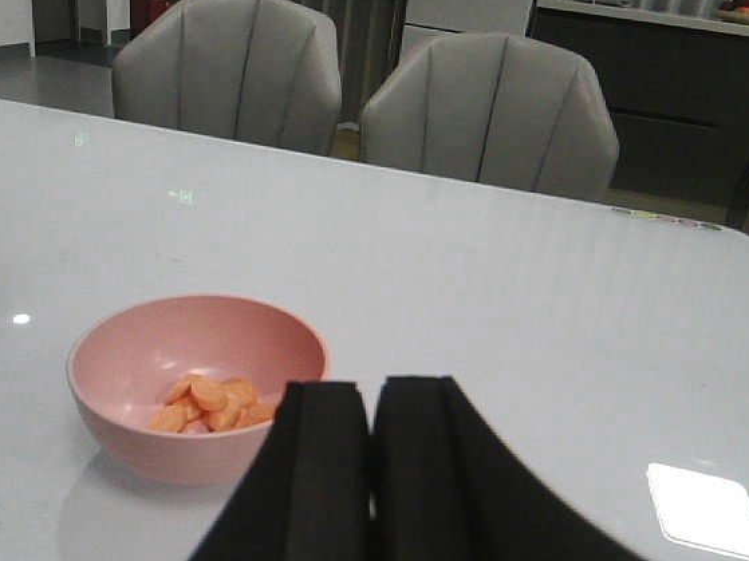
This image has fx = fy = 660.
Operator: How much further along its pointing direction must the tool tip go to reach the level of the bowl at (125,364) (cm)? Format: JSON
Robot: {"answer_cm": 23.5}
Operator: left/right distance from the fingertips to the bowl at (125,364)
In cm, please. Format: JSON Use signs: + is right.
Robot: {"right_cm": -13.7}
